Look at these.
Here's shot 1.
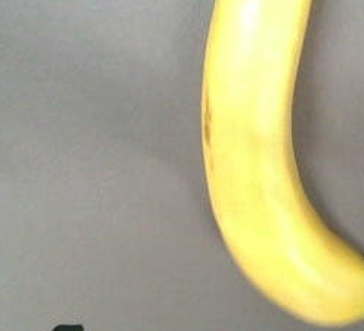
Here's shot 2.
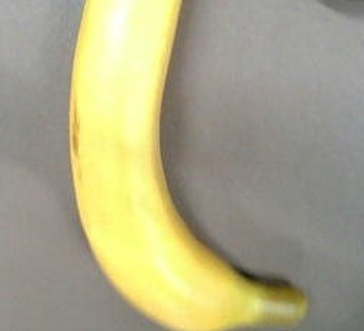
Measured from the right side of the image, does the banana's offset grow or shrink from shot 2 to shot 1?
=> shrink
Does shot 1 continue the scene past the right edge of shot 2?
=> no
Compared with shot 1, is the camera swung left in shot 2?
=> no
